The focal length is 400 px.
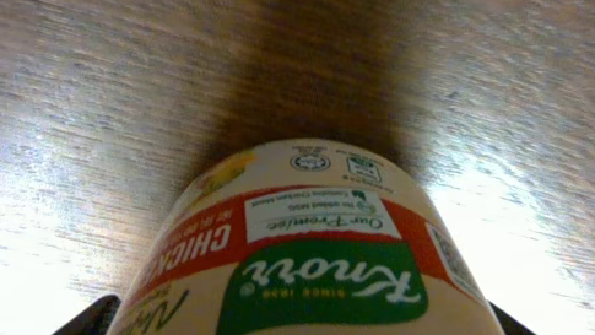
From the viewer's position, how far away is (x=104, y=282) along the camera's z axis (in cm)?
12.4

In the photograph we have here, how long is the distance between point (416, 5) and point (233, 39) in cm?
3.5

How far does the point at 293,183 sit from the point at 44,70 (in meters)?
0.056

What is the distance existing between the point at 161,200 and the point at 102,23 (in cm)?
4.4

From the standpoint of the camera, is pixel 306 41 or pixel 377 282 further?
pixel 306 41

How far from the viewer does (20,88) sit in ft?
0.281

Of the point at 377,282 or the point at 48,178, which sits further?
the point at 48,178

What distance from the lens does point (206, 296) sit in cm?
5.9

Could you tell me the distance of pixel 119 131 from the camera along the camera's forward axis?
0.092 m

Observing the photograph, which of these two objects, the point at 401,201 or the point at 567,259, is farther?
the point at 567,259

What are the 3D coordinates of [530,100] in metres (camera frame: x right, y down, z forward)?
(0.051, -0.015, 0.085)

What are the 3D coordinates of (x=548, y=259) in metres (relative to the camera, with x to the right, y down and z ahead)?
(0.075, 0.028, 0.115)

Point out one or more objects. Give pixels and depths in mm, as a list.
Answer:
- jar (309, 300): 55 mm

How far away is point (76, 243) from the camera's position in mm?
114

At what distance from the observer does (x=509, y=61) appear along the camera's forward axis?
80mm

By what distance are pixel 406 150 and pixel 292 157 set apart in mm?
28

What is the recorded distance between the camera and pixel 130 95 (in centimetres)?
8.6

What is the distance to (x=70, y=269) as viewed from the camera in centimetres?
12.0
